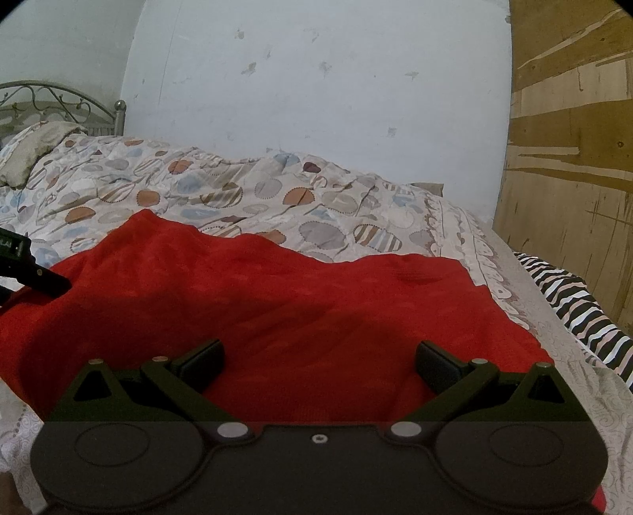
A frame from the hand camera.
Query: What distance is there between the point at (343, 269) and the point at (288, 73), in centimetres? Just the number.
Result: 145.5
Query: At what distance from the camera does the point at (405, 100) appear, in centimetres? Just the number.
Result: 123.2
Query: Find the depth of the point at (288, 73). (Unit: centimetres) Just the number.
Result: 126.8
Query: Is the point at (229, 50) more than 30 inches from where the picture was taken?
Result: yep
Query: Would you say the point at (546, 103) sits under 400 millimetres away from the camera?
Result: nope
